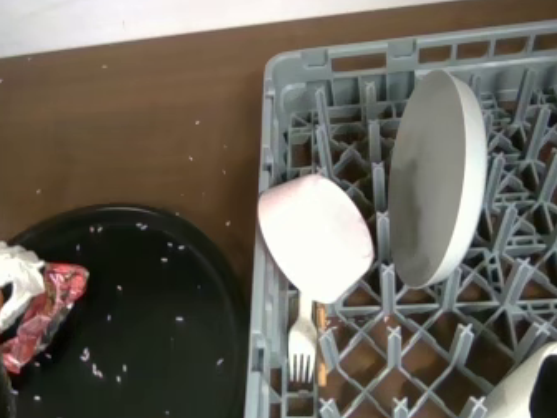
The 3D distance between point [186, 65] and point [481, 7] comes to 0.423m.
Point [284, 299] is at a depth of 0.515m.
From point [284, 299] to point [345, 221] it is 0.099m.
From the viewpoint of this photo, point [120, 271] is 0.597m away.
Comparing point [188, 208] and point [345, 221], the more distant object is point [188, 208].
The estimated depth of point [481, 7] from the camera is 0.737m.
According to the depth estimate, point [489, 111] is 0.612m from the camera.
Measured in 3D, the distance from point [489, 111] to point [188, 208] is 0.364m.
